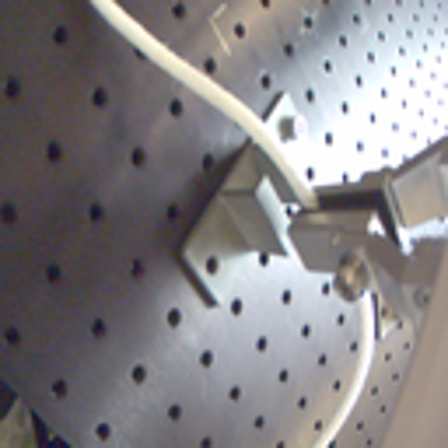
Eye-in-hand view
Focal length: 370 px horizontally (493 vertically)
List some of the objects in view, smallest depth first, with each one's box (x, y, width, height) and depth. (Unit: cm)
- perforated metal panel: [0, 0, 448, 448]; 14.0 cm
- gray metal bracket: [182, 94, 126, 210]; 16.2 cm
- metal bolt: [280, 116, 28, 24]; 18.9 cm

